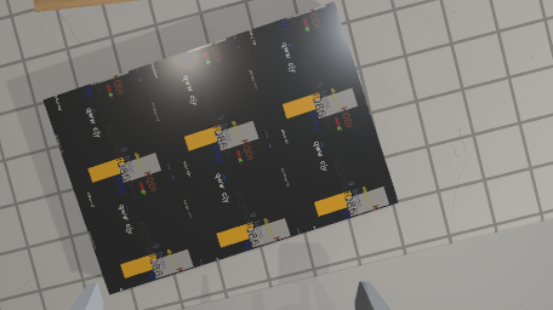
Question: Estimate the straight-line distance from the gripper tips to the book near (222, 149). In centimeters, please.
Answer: 18.2 cm

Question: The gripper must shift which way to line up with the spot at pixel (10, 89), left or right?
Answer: Left

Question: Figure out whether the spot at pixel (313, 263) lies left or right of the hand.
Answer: Right

